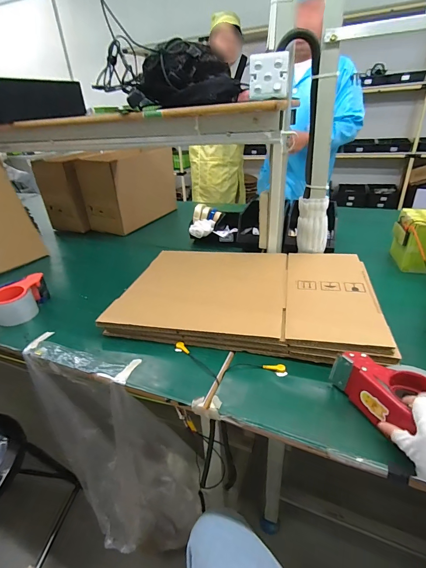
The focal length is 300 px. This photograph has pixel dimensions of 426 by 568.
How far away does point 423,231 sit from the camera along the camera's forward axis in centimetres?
83.7

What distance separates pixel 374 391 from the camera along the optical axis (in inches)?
18.09

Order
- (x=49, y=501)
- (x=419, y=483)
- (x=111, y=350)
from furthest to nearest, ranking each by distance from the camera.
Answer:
(x=49, y=501) > (x=111, y=350) > (x=419, y=483)

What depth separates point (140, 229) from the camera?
54.90 inches

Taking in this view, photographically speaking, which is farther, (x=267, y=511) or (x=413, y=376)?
(x=267, y=511)

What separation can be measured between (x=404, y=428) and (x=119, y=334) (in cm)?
55.2

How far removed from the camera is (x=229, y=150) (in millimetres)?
1900

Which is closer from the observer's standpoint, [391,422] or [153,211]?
[391,422]

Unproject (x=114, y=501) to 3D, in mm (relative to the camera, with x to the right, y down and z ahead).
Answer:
(-246, 542, 756)

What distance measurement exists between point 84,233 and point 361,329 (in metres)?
1.23

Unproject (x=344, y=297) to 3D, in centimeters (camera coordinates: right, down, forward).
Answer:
(29.8, 3.0, 68.7)

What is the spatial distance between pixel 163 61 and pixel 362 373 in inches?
30.74

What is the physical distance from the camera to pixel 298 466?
1005 mm

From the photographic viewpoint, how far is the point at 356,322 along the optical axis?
1.976ft

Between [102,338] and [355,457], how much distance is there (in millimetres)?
556

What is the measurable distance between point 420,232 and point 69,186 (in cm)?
130.0

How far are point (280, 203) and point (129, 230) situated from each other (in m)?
0.72

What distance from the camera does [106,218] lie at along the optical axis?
1333 mm

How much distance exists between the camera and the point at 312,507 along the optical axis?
95.9 cm

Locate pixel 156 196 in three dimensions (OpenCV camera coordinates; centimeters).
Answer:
(-26.7, -41.7, 144.1)

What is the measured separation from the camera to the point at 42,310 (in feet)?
2.76

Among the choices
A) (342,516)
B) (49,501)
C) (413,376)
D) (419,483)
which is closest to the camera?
(419,483)

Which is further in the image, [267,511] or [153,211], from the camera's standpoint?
[153,211]
